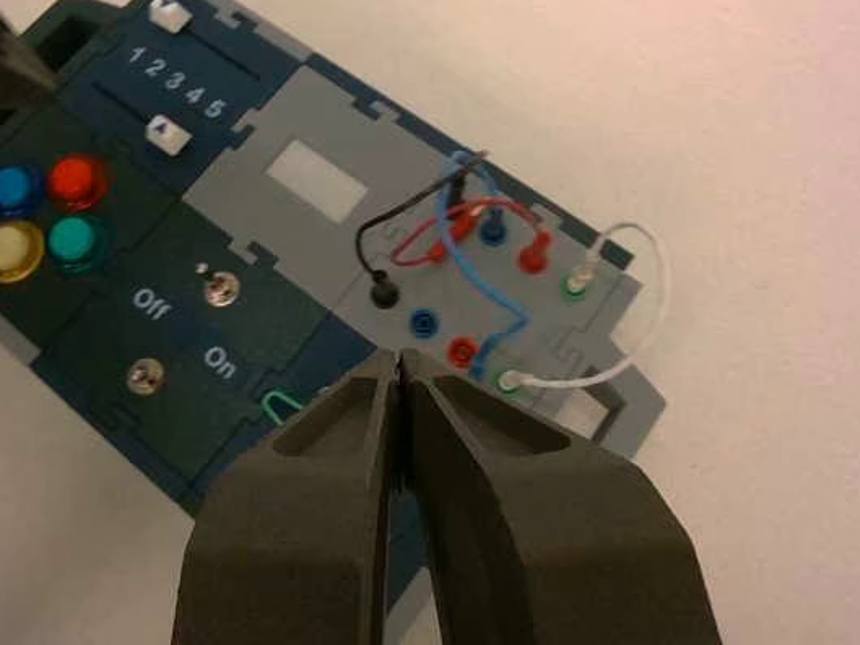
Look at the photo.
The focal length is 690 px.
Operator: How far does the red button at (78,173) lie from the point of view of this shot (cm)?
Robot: ~34.8 cm
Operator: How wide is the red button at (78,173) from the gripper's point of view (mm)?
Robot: ~29 mm
